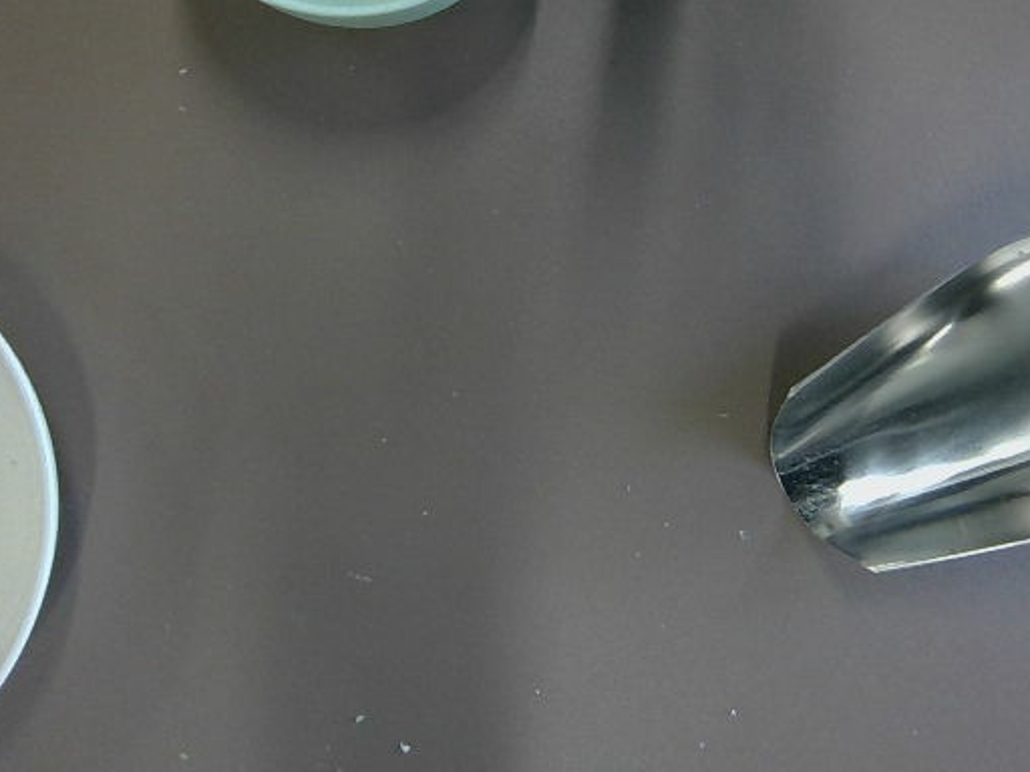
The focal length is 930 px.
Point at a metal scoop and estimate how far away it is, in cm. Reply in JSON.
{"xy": [992, 409], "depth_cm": 30.4}
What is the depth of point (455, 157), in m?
0.35
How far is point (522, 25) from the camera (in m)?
0.35
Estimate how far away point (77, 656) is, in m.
0.34
